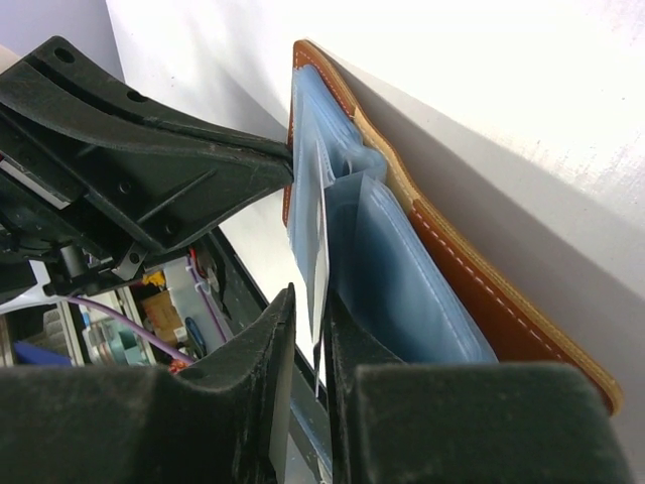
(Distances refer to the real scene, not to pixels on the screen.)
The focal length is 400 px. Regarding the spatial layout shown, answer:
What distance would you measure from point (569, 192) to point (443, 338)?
0.146 feet

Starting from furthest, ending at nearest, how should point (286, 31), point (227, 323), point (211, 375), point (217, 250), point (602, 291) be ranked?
1. point (227, 323)
2. point (217, 250)
3. point (286, 31)
4. point (602, 291)
5. point (211, 375)

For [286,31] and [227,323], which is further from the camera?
[227,323]

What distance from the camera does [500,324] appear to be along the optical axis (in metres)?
0.10

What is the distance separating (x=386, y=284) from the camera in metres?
0.12

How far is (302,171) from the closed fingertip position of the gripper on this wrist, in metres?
0.05

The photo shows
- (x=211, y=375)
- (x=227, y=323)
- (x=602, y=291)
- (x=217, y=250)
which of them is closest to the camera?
(x=211, y=375)

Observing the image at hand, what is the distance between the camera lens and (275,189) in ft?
0.63

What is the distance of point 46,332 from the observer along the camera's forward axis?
7.479 feet

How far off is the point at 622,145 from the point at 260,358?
0.279ft

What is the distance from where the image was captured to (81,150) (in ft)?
0.57

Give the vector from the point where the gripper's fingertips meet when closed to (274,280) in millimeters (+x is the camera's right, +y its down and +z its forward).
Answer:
(-31, 7, 139)

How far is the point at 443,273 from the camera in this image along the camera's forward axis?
10.6 centimetres

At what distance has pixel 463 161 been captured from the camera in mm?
113

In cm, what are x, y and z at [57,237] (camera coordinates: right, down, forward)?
(-14.6, -0.4, 21.4)

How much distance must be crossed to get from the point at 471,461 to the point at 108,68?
698mm

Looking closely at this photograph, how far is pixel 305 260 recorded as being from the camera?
17.5 cm

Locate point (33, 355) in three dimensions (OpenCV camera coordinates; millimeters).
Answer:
(-1537, 586, 2060)

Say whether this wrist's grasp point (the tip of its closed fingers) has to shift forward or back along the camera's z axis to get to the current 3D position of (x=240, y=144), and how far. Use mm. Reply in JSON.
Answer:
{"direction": "forward", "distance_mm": 35}

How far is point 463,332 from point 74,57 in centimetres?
19.8

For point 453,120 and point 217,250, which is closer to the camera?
point 453,120

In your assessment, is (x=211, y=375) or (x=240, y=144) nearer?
(x=211, y=375)

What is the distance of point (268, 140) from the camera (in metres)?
0.19

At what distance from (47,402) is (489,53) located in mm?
107

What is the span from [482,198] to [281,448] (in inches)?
3.35

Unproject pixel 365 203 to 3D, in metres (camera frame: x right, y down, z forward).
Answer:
(0.012, -0.013, 0.121)

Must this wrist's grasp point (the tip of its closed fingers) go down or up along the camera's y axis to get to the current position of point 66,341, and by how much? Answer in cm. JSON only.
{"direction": "down", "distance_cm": 53.0}
